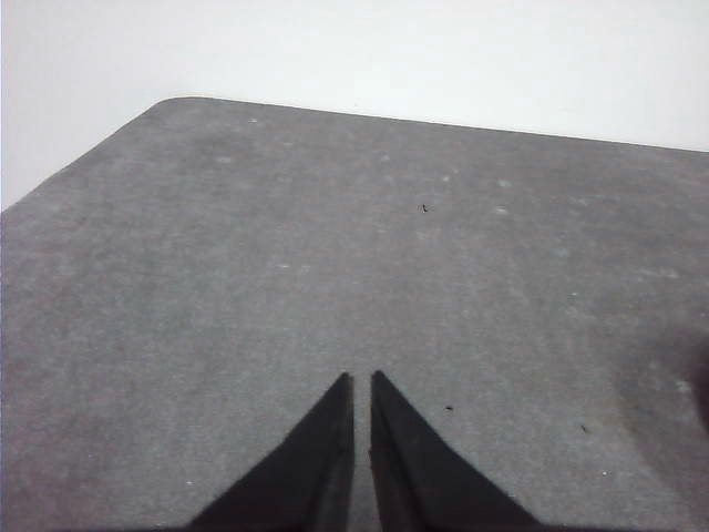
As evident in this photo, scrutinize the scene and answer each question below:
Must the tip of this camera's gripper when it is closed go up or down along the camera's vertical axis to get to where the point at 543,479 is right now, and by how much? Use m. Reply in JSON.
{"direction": "down", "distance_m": 0.074}

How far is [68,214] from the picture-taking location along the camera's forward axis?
41.8cm

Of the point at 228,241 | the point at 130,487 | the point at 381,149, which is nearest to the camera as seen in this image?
the point at 130,487

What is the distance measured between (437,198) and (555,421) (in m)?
0.28

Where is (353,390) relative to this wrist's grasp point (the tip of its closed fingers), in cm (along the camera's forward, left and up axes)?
(16.0, 0.6, -4.0)

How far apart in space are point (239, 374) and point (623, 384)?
0.752 feet

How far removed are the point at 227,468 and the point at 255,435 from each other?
0.070ft

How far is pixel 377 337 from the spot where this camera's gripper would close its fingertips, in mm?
200

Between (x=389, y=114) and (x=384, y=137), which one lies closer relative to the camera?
(x=384, y=137)

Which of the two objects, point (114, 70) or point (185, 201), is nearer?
point (185, 201)

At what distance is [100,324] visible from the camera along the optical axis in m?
0.31

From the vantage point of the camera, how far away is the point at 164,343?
11.85 inches

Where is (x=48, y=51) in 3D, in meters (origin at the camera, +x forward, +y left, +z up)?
(0.666, 0.416, 0.285)

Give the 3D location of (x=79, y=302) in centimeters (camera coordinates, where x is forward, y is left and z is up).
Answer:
(32.6, 18.3, -2.3)

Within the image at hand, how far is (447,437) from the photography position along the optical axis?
26.2 cm

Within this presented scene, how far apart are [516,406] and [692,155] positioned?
606 mm

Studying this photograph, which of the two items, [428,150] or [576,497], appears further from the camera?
[428,150]

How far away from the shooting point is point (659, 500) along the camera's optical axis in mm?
241

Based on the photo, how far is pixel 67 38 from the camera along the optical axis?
0.66 meters

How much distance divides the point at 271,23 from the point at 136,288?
17.77 inches

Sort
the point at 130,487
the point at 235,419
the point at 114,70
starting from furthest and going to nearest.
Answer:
the point at 114,70
the point at 235,419
the point at 130,487

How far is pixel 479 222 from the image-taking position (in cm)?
47.4

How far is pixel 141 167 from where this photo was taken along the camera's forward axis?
50.6 cm

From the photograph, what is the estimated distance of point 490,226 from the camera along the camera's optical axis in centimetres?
46.7

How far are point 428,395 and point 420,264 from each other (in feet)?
0.45

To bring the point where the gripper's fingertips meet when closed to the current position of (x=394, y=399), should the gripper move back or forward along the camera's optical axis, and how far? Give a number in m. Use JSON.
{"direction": "back", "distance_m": 0.018}

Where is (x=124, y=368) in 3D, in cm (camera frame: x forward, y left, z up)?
(28.2, 13.3, -5.7)
